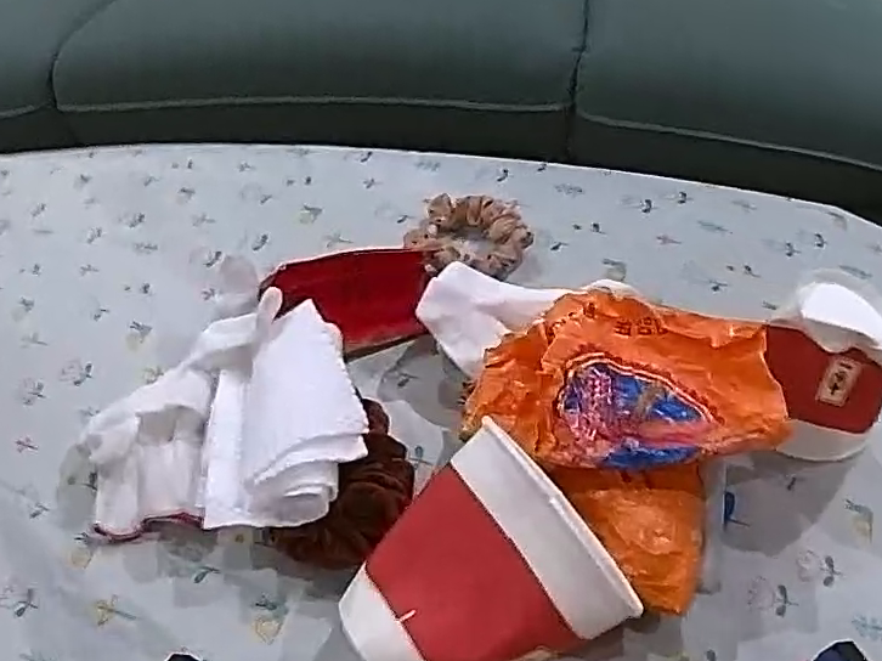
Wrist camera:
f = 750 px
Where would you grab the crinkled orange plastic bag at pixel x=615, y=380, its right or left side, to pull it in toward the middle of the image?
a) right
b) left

b

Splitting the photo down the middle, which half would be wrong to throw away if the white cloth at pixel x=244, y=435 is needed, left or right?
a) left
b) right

a

